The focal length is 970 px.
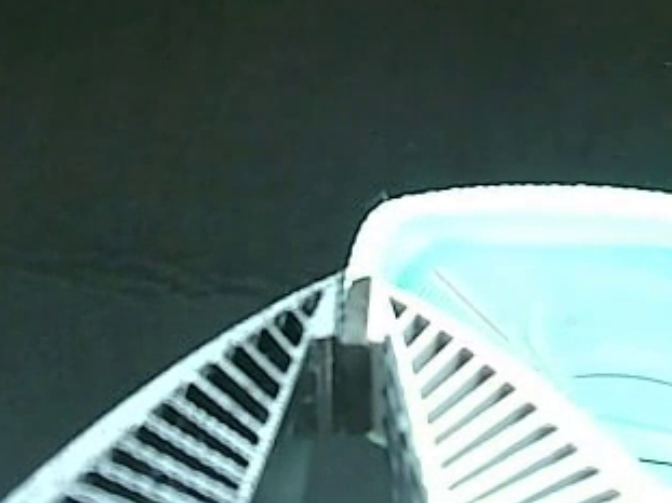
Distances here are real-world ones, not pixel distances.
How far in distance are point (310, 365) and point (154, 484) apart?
0.102 ft

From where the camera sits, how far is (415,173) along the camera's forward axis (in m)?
0.36

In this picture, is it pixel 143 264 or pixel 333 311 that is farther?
pixel 143 264

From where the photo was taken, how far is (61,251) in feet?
1.33

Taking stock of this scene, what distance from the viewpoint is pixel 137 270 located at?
0.39 m

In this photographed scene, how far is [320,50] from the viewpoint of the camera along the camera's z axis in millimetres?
393

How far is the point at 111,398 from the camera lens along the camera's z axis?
1.239ft

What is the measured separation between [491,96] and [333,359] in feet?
0.82

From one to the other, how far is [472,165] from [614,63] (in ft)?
0.21

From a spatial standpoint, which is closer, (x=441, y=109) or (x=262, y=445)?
(x=262, y=445)

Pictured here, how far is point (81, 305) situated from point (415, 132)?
0.479ft

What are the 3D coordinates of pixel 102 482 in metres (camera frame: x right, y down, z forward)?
(-0.021, 0.021, 0.095)

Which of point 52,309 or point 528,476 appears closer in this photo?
point 528,476

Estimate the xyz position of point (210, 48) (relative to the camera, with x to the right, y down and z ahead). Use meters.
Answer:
(-0.053, -0.085, 0.412)

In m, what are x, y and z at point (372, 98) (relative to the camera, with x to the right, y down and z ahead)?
(0.014, -0.060, 0.377)

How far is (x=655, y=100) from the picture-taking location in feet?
1.09

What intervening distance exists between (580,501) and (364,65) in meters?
0.31

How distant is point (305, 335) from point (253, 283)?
24.5cm

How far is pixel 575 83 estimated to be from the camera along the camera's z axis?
1.137 feet

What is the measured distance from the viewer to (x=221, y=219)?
0.38m

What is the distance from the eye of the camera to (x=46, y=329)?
0.40 metres
